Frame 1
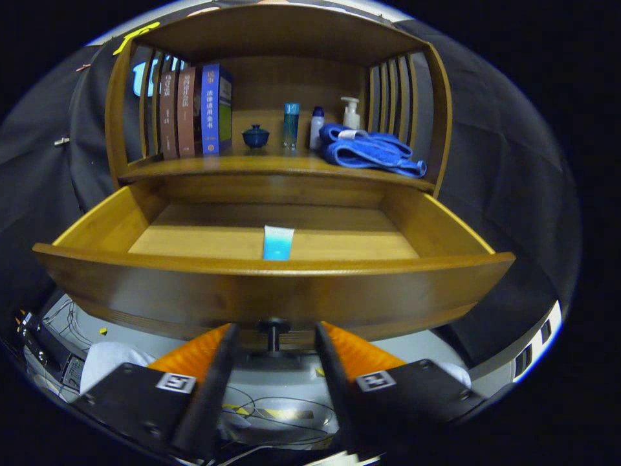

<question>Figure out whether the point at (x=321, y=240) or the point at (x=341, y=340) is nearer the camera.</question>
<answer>the point at (x=341, y=340)</answer>
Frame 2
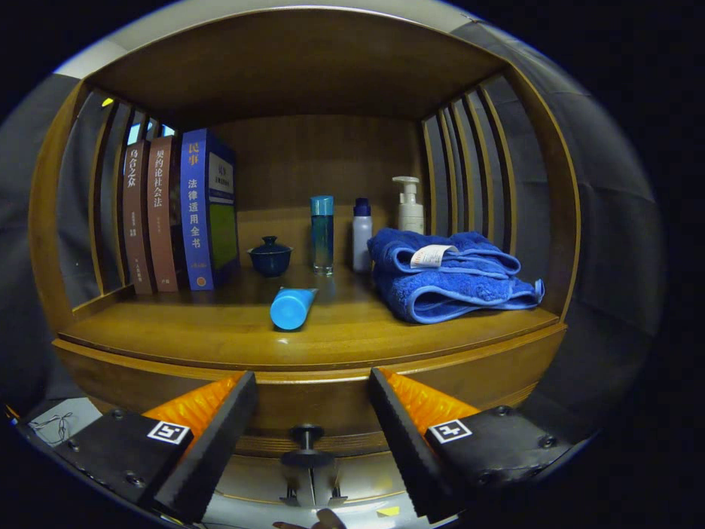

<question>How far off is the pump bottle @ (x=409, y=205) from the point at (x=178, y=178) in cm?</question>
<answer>approximately 36.2 cm</answer>
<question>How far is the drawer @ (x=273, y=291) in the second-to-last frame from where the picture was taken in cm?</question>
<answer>approximately 11.9 cm</answer>
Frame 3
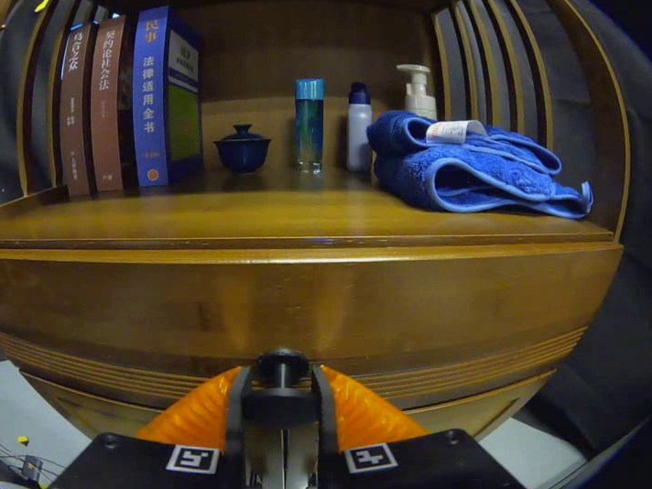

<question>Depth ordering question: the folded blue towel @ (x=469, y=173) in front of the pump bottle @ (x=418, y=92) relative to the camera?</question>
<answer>yes</answer>
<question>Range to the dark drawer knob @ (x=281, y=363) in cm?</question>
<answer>approximately 12.8 cm</answer>
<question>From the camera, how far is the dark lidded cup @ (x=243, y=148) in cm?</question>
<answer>approximately 31.9 cm</answer>
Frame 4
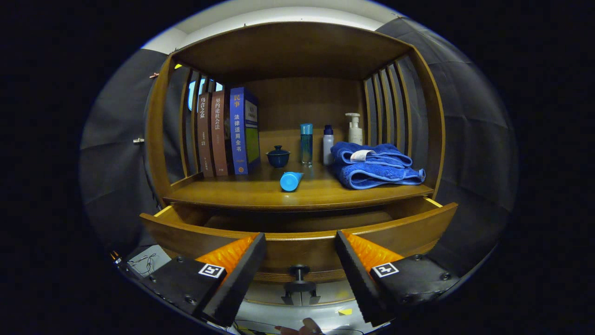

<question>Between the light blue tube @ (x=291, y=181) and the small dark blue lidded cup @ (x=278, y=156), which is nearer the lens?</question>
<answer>the light blue tube</answer>
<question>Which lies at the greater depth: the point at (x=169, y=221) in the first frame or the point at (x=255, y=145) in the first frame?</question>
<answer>the point at (x=255, y=145) in the first frame</answer>
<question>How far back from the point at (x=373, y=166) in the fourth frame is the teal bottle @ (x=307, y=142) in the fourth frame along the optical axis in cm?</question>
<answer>approximately 17.8 cm</answer>
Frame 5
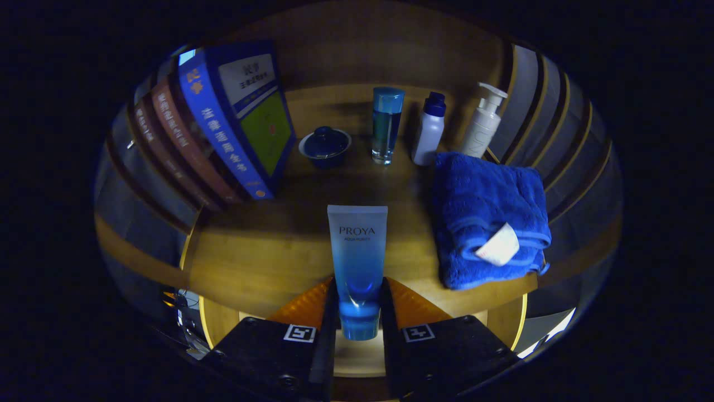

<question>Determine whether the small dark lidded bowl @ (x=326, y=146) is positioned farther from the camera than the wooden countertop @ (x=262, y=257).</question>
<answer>yes</answer>
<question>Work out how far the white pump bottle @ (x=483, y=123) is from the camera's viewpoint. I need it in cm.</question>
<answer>approximately 18.7 cm</answer>
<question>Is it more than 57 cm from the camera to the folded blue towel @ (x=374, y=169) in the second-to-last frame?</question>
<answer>no</answer>
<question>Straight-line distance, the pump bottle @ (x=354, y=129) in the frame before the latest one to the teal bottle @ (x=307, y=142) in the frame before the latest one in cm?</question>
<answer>approximately 15.3 cm</answer>
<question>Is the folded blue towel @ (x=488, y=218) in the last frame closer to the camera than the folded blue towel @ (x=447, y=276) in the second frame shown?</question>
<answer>yes</answer>
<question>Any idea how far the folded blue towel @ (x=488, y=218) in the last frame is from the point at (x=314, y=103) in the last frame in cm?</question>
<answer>approximately 31.2 cm</answer>
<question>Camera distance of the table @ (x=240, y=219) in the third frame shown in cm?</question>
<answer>approximately 15.7 cm</answer>
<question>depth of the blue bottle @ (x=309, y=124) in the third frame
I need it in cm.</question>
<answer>approximately 34.0 cm</answer>
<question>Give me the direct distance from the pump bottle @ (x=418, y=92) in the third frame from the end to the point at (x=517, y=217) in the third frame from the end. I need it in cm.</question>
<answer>approximately 26.1 cm</answer>
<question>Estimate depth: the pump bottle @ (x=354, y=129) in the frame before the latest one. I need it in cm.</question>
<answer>approximately 41.8 cm</answer>
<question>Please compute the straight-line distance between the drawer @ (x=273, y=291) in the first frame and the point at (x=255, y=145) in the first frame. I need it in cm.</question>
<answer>approximately 44.6 cm</answer>
